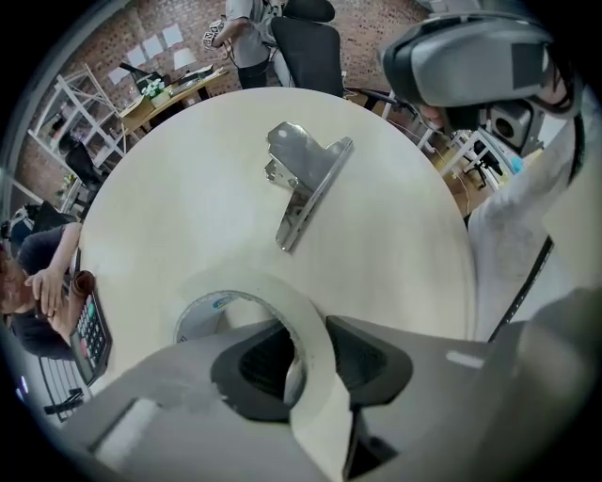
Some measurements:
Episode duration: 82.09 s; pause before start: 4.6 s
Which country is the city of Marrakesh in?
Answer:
Morocco
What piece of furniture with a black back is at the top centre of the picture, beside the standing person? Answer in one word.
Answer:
Chair
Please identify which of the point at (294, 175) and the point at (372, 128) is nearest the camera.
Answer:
point at (294, 175)
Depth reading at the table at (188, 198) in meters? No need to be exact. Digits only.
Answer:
0.15
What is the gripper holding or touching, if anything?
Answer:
The gripper is holding a roll of pale tape between its black fingers.
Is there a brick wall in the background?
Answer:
Yes, there is.
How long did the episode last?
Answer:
The episode lasted 82.09 s.
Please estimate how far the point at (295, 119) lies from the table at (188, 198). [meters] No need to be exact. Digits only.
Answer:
0.22
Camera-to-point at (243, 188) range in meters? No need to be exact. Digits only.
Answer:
0.16
